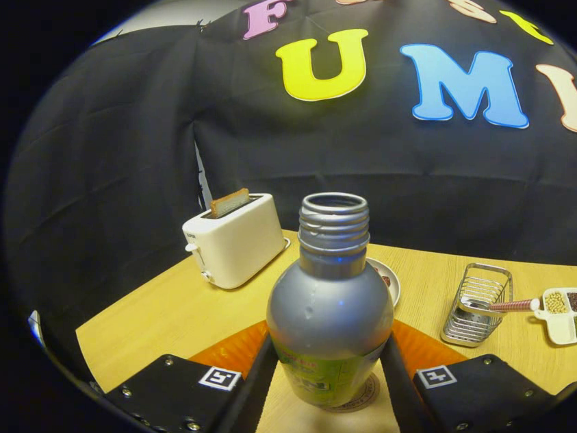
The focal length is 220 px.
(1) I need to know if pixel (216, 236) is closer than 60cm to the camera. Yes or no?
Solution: yes
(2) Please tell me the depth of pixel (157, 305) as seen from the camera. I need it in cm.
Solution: 43.5cm
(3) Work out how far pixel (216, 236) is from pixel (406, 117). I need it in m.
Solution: 0.512m
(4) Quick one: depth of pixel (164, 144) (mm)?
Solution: 775mm
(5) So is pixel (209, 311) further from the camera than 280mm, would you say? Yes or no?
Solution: yes
